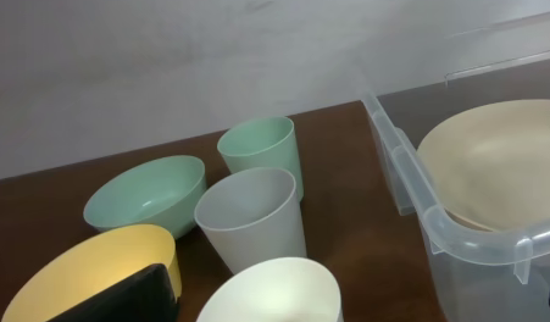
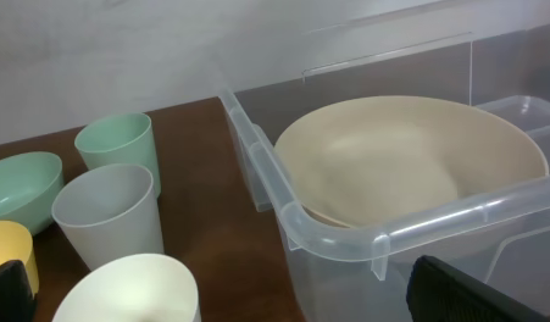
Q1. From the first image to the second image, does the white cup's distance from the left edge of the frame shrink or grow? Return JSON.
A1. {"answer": "shrink"}

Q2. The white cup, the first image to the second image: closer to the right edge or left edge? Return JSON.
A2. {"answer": "left edge"}

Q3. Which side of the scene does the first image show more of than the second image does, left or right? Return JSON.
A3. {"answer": "left"}

